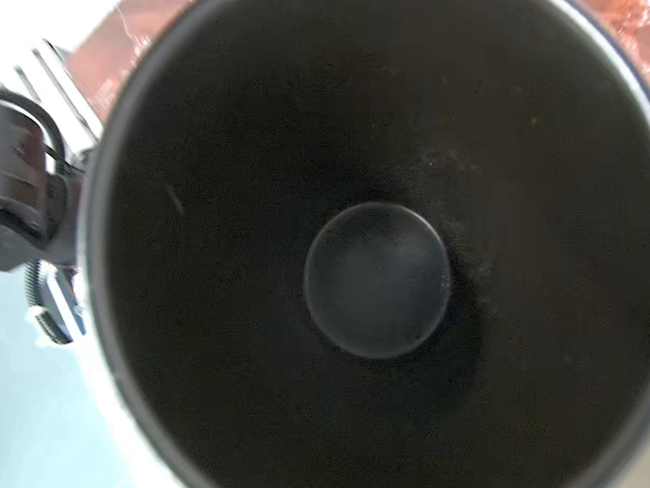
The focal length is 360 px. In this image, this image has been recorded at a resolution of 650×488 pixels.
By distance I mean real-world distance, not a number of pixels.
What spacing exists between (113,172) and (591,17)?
7.7 centimetres

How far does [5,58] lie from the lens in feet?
1.66

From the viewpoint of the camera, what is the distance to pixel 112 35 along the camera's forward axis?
454 mm

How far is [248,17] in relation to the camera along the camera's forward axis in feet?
0.21

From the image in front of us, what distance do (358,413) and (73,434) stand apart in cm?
33.3

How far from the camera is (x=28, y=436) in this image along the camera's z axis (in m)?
0.35

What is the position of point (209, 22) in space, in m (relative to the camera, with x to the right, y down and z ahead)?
(-0.018, -0.034, 0.061)

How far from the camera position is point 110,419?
0.32 meters

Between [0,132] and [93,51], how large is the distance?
271 mm

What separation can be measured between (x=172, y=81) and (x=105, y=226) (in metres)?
0.02

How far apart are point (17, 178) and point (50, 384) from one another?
0.19 m

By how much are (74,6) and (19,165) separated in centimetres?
38.0

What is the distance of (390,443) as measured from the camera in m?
0.08

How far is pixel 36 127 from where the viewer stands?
0.887 ft

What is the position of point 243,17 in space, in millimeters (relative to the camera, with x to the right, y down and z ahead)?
(-14, -37, 64)

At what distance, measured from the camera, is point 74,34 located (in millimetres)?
500

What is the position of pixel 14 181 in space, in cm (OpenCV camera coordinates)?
(-18.1, -3.5, 24.0)

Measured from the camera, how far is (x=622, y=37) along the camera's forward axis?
22.4 cm
